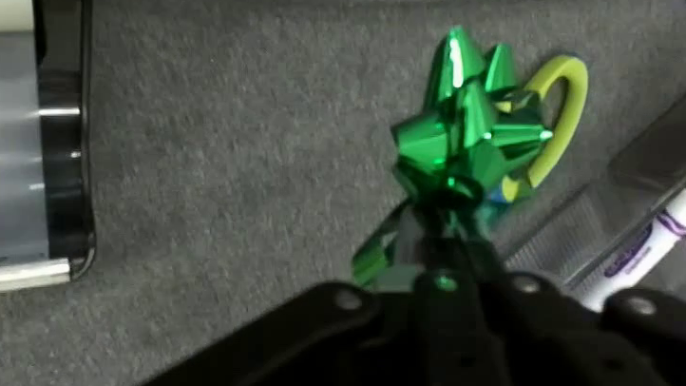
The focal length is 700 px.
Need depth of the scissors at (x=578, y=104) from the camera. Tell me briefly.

Looking through the camera, the scissors at (x=578, y=104) is about 36.2 cm away.

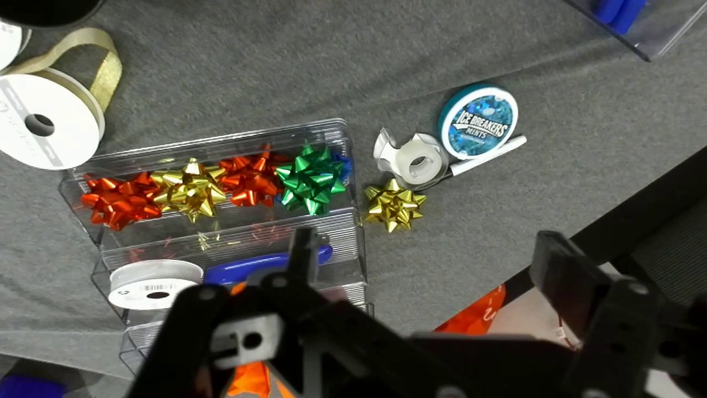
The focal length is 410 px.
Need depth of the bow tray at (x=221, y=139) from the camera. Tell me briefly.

Looking through the camera, the bow tray at (x=221, y=139) is about 37.3 cm away.

